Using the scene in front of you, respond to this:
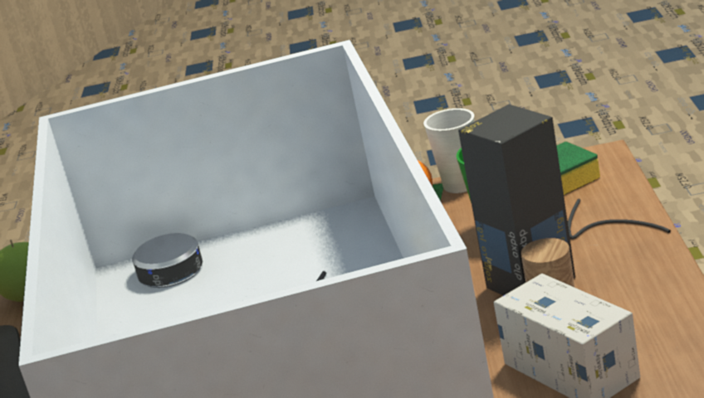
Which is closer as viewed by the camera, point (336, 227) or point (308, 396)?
point (308, 396)

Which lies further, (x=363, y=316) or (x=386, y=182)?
(x=386, y=182)

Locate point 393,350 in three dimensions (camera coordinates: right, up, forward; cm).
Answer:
(3.8, -13.6, 124.9)

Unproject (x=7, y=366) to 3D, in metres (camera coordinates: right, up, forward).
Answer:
(-0.401, -0.196, 1.617)

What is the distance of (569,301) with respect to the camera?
4.521 ft

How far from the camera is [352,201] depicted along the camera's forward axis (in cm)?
183.8

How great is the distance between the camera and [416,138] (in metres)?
3.880

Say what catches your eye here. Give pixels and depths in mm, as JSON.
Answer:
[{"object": "can", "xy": [167, 260], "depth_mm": 1715}]

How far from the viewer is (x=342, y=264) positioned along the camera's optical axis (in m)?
1.692

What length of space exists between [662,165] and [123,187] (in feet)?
6.513

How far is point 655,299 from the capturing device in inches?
58.75

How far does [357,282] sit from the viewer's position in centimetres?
121.4

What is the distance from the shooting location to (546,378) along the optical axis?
1.385 m

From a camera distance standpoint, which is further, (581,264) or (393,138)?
(581,264)

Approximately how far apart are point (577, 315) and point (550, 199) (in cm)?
19.1

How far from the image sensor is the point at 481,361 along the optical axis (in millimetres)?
1270

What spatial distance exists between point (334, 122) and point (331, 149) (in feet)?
0.125

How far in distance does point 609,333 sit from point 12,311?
2.635 ft
